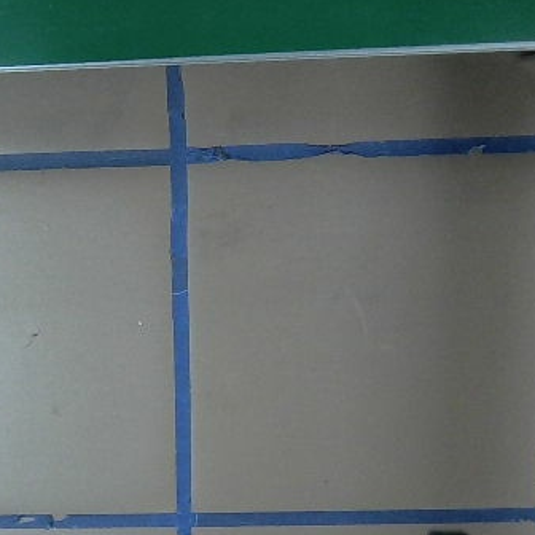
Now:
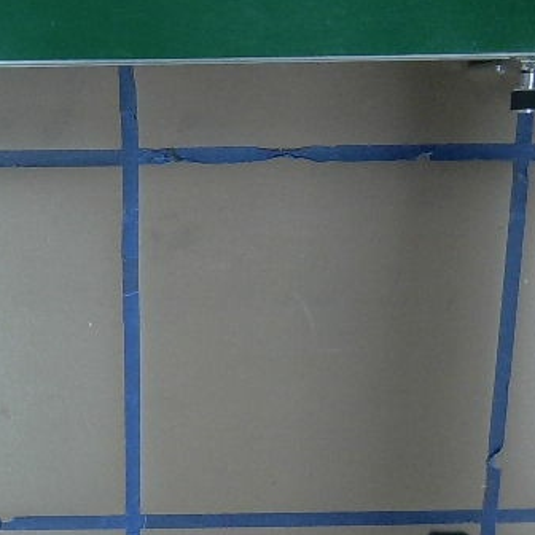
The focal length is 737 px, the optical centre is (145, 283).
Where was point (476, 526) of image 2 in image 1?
[533, 524]
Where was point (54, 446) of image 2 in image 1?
[105, 445]
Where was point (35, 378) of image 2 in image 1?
[86, 377]
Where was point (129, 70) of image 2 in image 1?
[177, 70]
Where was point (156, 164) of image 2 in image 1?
[205, 163]
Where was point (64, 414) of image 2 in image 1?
[115, 413]
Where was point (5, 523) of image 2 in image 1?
[57, 521]
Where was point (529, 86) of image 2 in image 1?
out of view
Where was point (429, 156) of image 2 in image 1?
[481, 149]
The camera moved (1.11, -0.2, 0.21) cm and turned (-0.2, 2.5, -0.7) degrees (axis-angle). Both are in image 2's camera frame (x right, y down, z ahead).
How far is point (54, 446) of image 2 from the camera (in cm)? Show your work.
Match in image 1: (105, 445)
Lens distortion: small
With the camera's turn undone = (105, 445) rotated by (0.2, -2.5, 0.7) degrees = (71, 442)
Parallax in x = 71 − 54 = 17 px
Pixels from centre = 71 − 145 = -74 px
Depth = (focal length × move right − pixels from centre × move ahead) ÷ parallax = (737 × 1.11 − (-74) × 0.21) ÷ 17 = (818.07 − (-15.54)) ÷ 17 = 833.61 ÷ 17 = 49.0 cm
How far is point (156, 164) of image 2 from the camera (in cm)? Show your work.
Match in image 1: (205, 163)
Lens distortion: small
With the camera's turn undone = (205, 163) rotated by (0.2, -2.5, 0.7) degrees = (174, 161)
Parallax in x = 174 − 156 = 18 px
Pixels from centre = 174 − 145 = 29 px
Depth = (focal length × move right − pixels from centre × move ahead) ÷ parallax = (737 × 1.11 − 29 × 0.21) ÷ 18 = (818.07 − 6.09) ÷ 18 = 811.98 ÷ 18 = 45.1 cm
